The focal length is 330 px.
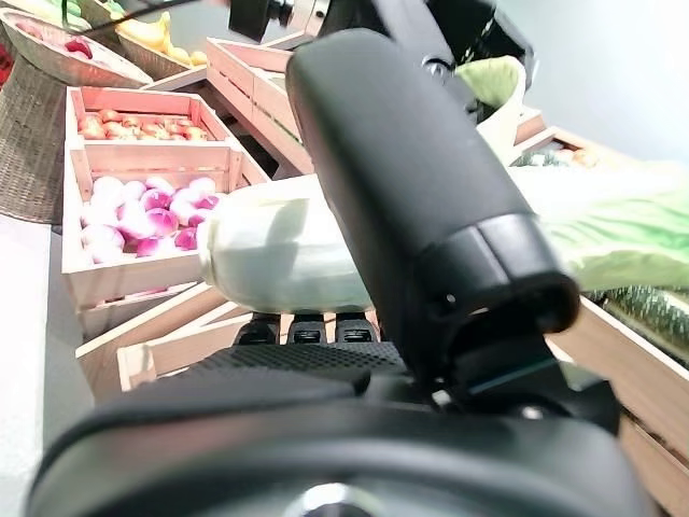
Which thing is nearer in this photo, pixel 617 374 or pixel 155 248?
pixel 617 374

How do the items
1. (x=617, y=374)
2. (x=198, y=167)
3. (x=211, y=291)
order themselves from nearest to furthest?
(x=617, y=374) < (x=211, y=291) < (x=198, y=167)

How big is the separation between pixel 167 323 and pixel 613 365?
1.698 feet

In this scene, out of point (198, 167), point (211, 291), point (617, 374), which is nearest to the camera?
point (617, 374)

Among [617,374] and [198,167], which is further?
[198,167]

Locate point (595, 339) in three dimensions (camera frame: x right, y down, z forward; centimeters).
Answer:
(24.4, 8.3, 31.2)

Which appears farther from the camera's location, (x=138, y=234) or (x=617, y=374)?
(x=138, y=234)

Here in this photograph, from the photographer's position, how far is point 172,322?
45.9cm

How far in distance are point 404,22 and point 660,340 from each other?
336mm

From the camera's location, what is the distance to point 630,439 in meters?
0.298

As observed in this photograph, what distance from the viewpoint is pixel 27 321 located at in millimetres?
790

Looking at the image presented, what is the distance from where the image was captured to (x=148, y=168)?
2.568 ft

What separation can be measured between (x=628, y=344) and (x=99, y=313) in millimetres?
618

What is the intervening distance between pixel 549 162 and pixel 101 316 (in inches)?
24.54

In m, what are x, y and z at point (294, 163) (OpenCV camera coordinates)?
(-0.098, -0.192, 0.694)

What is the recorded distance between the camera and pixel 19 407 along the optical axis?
2.092ft

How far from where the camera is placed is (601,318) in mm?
307

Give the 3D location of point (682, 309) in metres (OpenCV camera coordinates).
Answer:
(0.294, 0.048, 0.277)

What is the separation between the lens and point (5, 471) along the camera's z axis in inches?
21.64

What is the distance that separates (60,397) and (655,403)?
97.7 cm

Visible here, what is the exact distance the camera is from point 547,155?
0.404m

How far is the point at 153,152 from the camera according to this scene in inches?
30.36

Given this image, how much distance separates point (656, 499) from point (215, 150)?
37.69 inches
